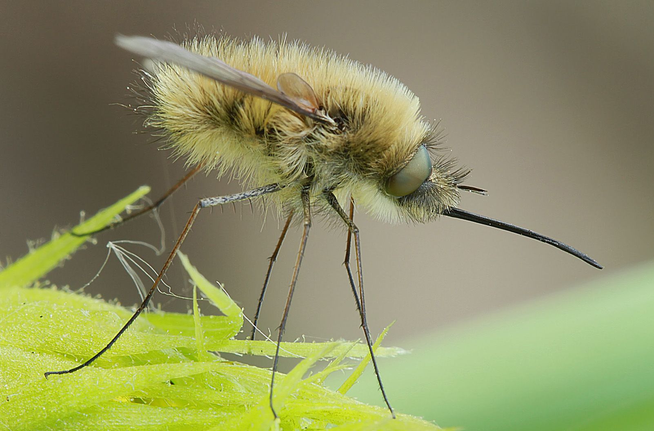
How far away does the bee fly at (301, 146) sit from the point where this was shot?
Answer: 2.9 centimeters
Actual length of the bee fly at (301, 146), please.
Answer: 1.6 centimeters
